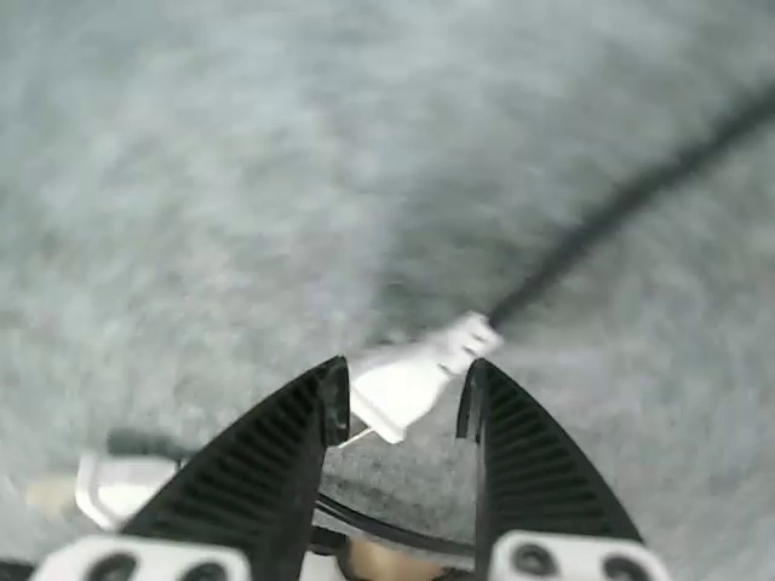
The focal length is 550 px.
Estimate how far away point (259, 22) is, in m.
0.104
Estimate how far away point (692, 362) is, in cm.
14.2
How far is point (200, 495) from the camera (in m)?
0.087
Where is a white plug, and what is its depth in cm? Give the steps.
Position in the image: (400, 381)
Opposite edges: (358, 416), (460, 317)
Span in pixels = sqrt((460 - 358)^2 + (416 - 317)^2) = 142 px
True span ≈ 3.6 cm
Depth = focal length * true span / span in pixels = 550 * 3.6 / 142 = 13.9 cm
